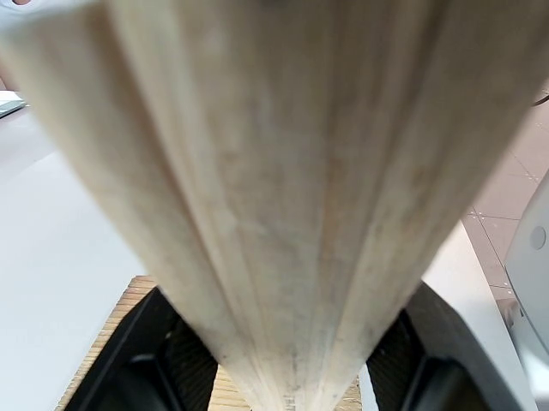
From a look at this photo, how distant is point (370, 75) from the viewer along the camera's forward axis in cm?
3.4

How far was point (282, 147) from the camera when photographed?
0.126ft

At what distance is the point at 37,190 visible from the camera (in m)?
0.452

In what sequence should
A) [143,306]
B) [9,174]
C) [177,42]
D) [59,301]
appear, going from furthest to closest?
[9,174] → [59,301] → [143,306] → [177,42]

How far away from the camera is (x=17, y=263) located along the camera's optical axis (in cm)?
33.4

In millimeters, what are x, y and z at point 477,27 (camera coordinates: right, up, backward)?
(24, 24, -32)

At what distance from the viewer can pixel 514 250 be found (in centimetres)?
25.2

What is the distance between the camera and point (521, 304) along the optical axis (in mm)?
237

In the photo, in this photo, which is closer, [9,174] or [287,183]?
[287,183]

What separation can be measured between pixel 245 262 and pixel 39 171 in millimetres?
647

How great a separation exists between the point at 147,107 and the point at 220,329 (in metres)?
0.049

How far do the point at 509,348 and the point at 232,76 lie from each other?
0.343 meters

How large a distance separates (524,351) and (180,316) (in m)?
0.325

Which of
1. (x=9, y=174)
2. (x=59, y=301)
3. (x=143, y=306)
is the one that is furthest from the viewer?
(x=9, y=174)

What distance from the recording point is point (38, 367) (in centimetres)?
24.1

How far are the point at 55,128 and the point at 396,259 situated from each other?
60 mm

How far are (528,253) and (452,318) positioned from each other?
0.249 meters

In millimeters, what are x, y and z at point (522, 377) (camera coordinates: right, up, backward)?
(216, -141, -232)

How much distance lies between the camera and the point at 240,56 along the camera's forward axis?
1.32 inches

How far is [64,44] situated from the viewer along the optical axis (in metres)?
0.034

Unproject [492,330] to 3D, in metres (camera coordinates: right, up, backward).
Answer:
(0.212, -0.110, -0.265)

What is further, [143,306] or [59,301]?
[59,301]

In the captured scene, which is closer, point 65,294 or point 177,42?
point 177,42
